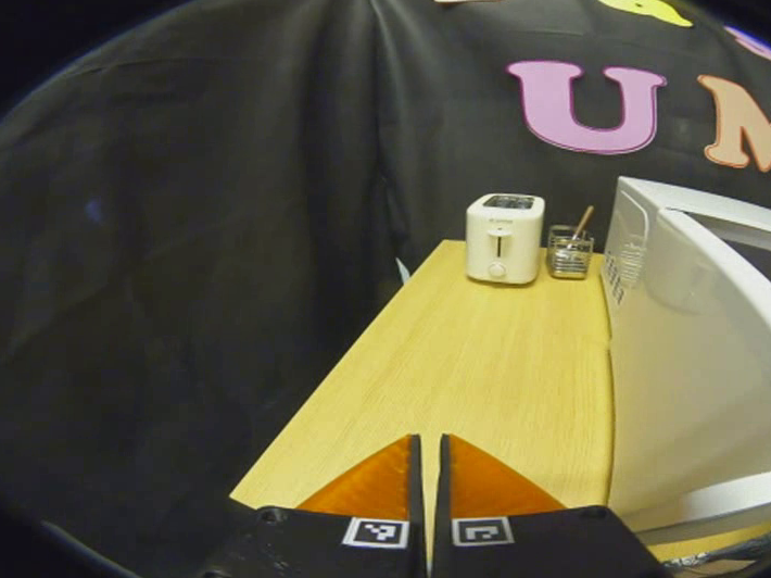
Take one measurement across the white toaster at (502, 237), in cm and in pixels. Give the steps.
Real span ≈ 12.2 cm
Edge pixels: (466, 235), (540, 240)
Span in pixels = √((540 - 466)² + (240 - 235)²) = 74 px
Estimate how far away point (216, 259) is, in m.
0.414
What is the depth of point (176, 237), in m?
0.348
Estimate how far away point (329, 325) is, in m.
0.684
